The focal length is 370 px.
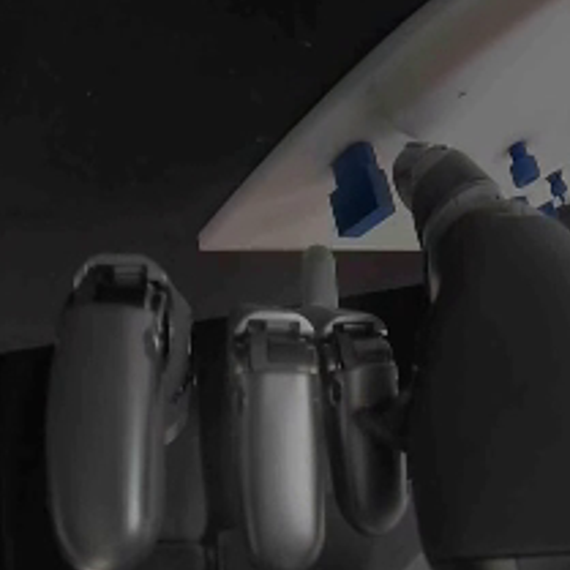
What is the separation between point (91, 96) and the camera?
9.5cm

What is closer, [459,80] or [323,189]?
[459,80]

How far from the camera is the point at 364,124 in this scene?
0.126 m

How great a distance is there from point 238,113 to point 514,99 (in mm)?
94

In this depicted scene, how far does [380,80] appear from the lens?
0.105 meters

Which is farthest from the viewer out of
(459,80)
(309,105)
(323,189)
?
(323,189)

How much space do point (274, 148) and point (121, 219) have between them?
0.229ft

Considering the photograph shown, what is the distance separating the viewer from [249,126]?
0.125m

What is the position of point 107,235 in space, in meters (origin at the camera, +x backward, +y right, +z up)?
(-0.160, -0.081, 0.017)

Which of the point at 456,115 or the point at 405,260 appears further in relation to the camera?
the point at 405,260

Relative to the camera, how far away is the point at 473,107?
3.99 inches

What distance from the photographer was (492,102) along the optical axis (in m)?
0.101

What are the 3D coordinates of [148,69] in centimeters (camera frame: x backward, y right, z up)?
(-9.3, -3.9, 4.5)

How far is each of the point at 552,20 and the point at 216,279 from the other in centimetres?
22.4

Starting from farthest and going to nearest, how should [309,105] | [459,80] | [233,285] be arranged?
[233,285] > [309,105] > [459,80]

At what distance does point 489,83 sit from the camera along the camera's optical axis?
0.091 m

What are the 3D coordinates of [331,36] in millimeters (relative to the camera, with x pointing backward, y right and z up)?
(-96, 10, 57)

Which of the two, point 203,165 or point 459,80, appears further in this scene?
point 203,165

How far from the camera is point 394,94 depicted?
10.0 cm

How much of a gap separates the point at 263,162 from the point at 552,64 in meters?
0.110

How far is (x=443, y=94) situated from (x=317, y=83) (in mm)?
41

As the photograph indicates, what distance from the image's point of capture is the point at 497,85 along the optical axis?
93 mm

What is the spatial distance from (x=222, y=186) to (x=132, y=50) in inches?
2.83
